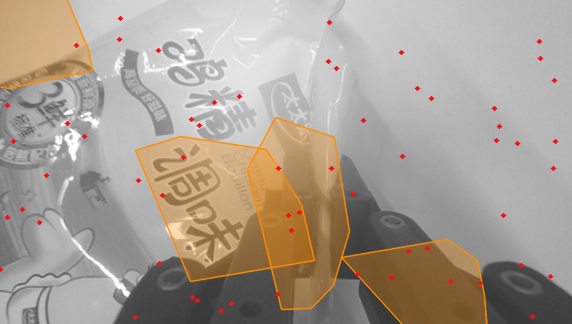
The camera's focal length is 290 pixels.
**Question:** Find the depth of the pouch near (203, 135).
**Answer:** 10.1 cm

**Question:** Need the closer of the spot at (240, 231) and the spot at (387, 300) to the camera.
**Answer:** The spot at (387, 300)

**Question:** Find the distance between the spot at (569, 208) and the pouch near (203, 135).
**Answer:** 13.5 cm

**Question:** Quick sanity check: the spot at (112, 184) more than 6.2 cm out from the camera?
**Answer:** Yes

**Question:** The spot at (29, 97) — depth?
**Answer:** 10.2 cm

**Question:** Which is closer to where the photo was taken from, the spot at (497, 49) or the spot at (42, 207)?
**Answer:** The spot at (42, 207)

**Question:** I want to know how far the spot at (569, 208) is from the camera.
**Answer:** 10.7 cm

